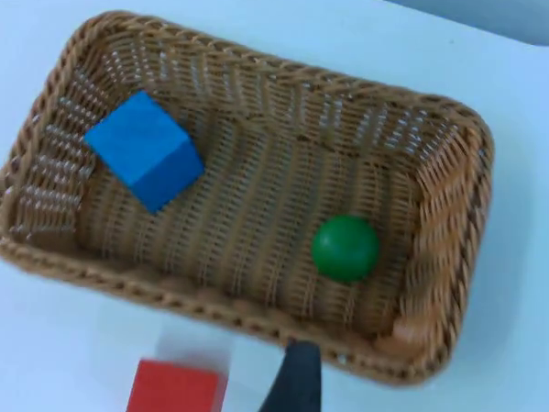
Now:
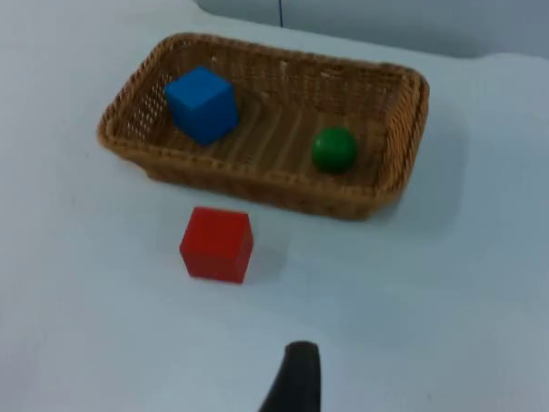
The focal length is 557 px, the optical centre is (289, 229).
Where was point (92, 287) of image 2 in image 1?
out of view
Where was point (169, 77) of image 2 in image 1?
[94, 89]
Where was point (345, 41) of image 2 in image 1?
[364, 0]
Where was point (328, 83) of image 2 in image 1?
[339, 114]
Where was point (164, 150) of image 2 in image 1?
[90, 270]
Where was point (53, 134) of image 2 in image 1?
out of view
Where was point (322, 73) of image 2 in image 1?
[331, 100]
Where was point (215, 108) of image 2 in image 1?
[168, 169]
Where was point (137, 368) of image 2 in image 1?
out of view
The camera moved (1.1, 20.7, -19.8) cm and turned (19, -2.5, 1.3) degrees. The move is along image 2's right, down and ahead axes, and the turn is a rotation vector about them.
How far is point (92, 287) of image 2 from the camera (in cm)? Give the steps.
In image 1: out of view, so can't triangulate
Depth ≈ 50.3 cm
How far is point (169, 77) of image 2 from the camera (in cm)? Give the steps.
In image 1: (94, 89)
Lens distortion: small
With the camera's turn undone = (94, 89) rotated by (-19, 2.5, -1.3) degrees = (125, 281)
Parallax in y = 281 - 77 = 204 px
Pixels from centre = 281 - 229 = 52 px
Depth = (focal length · move down - pixels from centre · move ahead) / parallax = (557 · 20.7 - 52 · (-19.8)) / 204 = (11529.9 - (-1029.6)) / 204 = 12559.5 / 204 = 61.6 cm
